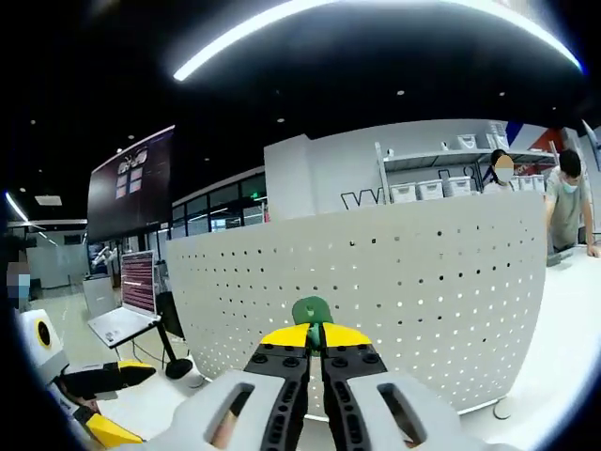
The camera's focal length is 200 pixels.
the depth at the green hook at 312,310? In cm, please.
12.4
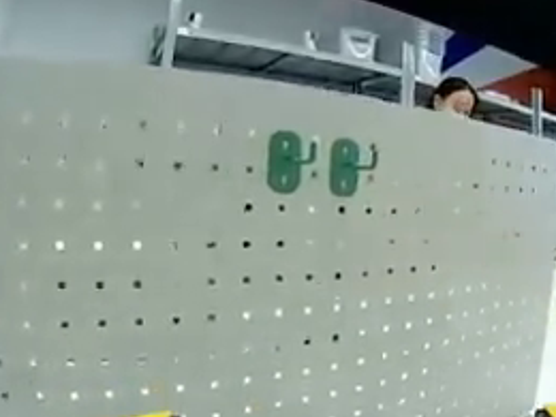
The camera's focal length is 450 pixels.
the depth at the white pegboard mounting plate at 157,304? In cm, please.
29.3
